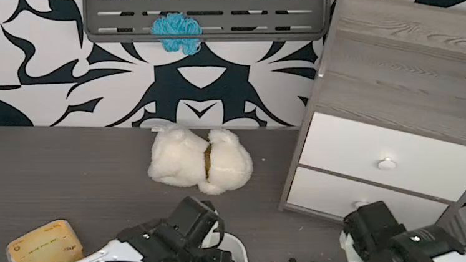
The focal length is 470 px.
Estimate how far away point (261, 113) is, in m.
1.242
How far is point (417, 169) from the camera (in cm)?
80.9
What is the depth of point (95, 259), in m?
0.563
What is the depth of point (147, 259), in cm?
60.0
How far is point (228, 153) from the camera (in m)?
1.057
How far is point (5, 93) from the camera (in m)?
1.172
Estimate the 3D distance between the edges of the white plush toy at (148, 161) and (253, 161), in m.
0.233
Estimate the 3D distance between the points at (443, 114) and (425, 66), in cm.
13.0
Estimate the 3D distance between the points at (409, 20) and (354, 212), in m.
0.461
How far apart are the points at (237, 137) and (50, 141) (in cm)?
50.9
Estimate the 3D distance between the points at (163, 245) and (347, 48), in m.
0.584
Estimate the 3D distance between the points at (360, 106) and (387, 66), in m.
0.143
